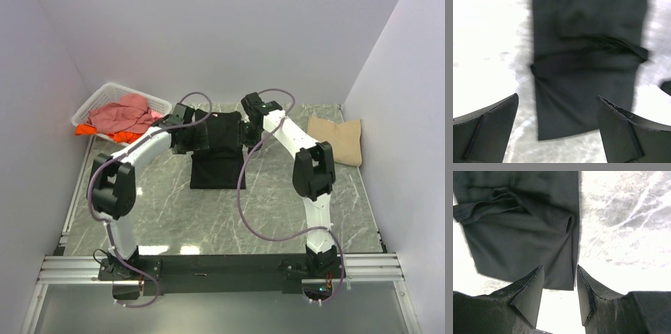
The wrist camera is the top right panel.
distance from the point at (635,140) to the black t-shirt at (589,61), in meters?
About 0.184 meters.
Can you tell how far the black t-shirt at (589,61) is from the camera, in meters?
About 0.239 meters.
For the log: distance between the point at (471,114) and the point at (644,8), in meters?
About 0.297 meters.
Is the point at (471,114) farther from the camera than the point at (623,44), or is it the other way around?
The point at (623,44).
